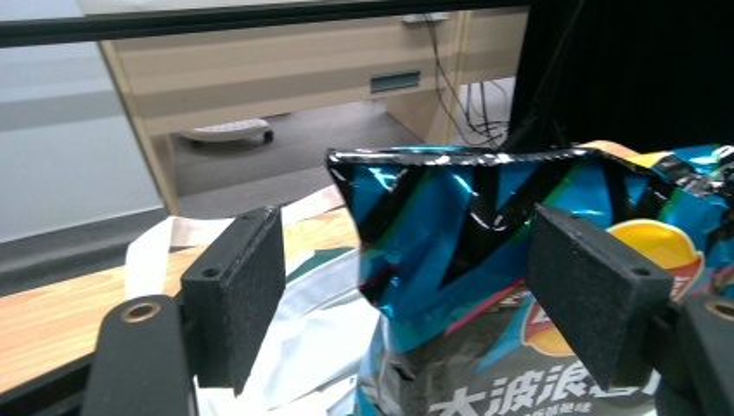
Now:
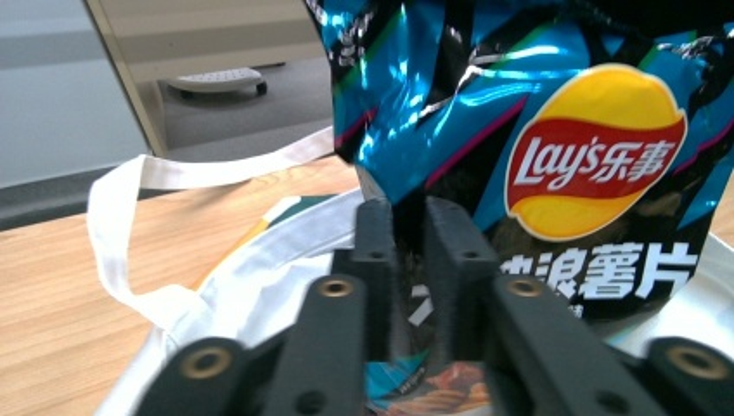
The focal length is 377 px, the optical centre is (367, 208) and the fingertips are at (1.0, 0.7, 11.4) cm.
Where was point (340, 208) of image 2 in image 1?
[351, 263]
